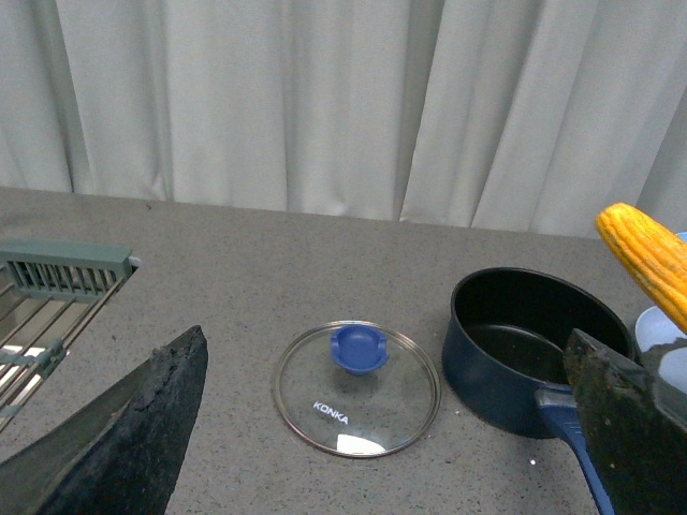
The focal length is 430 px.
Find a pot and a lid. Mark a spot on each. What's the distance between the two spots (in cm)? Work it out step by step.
Pot: pixel (513, 315), depth: about 51.0 cm
Lid: pixel (356, 386), depth: about 43.9 cm
Difference across the image: about 20.0 cm
Depth difference = 51.0 - 43.9 = 7.1 cm
Straight-line distance = sqrt(difference across the image^2 + depth difference^2) = sqrt(20.0^2 + 7.1^2) = 21.2 cm
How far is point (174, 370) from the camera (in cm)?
8.1
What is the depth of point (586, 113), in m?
0.628
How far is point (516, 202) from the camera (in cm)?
70.6
